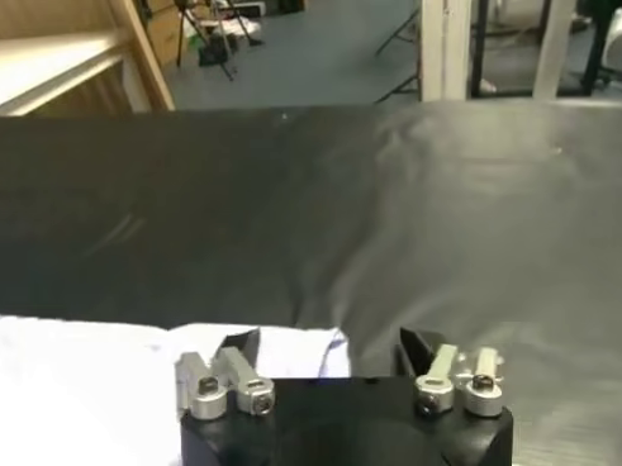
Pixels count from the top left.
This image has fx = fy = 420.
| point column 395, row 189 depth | 34.9 cm |
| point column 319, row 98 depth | 263.5 cm |
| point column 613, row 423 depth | 18.4 cm |
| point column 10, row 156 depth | 53.4 cm |
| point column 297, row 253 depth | 30.7 cm |
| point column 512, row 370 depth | 21.1 cm |
